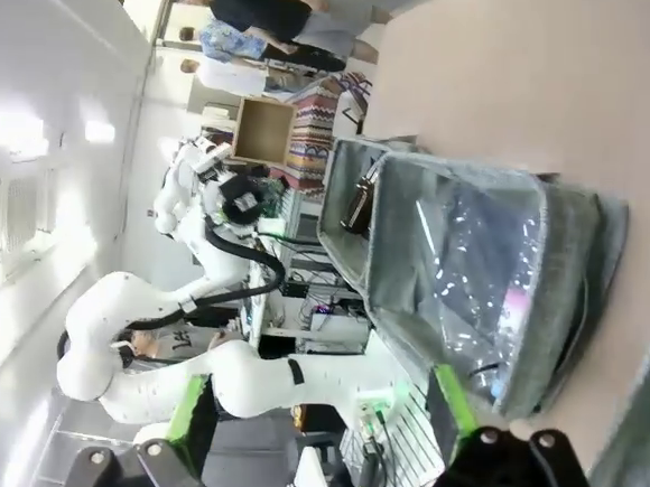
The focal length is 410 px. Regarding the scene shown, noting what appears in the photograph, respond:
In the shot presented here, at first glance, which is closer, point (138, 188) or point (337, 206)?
point (337, 206)

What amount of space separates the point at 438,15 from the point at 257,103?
196.5 cm

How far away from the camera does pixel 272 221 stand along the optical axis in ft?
7.356

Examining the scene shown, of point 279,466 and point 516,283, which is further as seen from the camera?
point 279,466

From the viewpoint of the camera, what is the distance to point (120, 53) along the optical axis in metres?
3.654

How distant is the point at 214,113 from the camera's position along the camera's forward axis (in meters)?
5.100

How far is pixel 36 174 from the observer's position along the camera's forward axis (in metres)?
2.397

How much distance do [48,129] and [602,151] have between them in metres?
3.267

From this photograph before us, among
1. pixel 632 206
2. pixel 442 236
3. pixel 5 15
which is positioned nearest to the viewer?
pixel 632 206

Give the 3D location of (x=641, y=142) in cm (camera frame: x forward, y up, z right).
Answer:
(25.9, 8.8, 26.7)

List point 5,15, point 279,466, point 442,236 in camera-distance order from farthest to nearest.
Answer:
point 279,466 > point 5,15 > point 442,236

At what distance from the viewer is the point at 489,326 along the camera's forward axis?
1.375 feet

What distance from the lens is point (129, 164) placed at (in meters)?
4.819

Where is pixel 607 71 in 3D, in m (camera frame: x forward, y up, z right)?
(0.291, 0.165, 0.267)

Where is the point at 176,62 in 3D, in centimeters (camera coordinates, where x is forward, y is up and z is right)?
(484.7, 247.6, -198.3)

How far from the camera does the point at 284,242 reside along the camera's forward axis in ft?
7.058

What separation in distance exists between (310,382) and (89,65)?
350.6 cm

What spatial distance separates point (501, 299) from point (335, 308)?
219.8 centimetres

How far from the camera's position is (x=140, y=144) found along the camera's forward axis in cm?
486.6

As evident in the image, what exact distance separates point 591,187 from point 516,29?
0.794 ft

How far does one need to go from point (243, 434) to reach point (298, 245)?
8.420ft

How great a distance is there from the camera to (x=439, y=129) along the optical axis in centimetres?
58.9

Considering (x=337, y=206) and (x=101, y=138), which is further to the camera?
(x=101, y=138)
